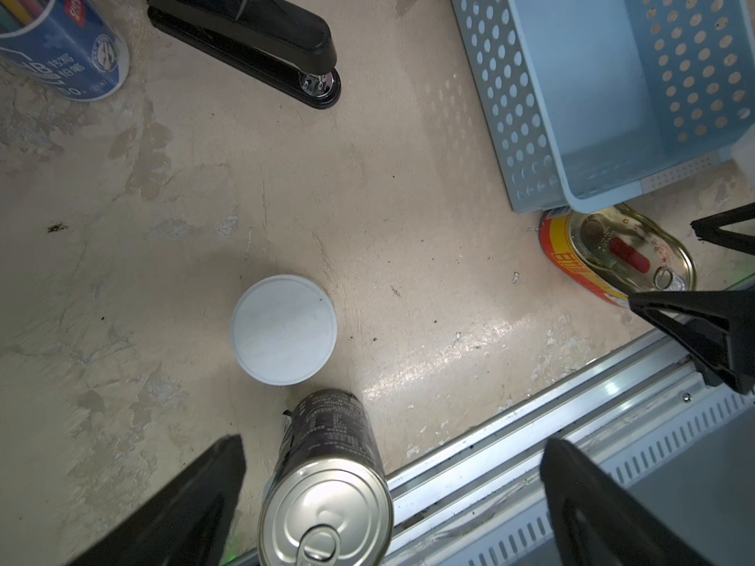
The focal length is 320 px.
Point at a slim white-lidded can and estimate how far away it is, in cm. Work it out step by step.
Position in the image: (284, 336)
Edge pixels: (230, 336), (337, 323)
Size in pixels = √((337 - 230)² + (336 - 323)²) = 108 px
Physical size ≈ 6.4 cm
Distance = focal length × physical size / size in pixels = 320 × 6.4 / 108 = 19.0 cm
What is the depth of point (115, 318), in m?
0.246
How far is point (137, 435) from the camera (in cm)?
24.8
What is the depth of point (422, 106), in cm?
29.1
